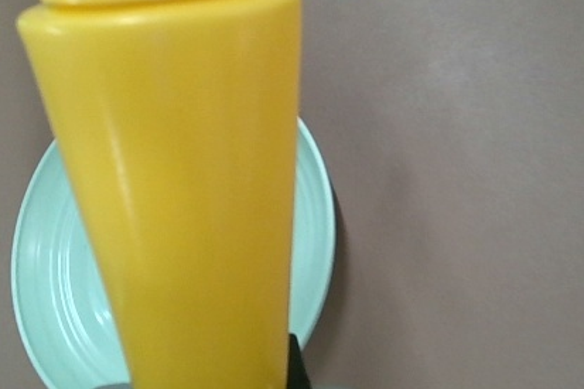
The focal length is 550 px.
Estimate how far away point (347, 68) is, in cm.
30.1
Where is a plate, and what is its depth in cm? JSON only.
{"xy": [64, 318], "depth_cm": 30.9}
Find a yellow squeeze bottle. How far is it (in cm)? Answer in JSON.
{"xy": [161, 37], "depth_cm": 6.9}
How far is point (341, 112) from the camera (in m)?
0.295
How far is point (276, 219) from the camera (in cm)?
9.1
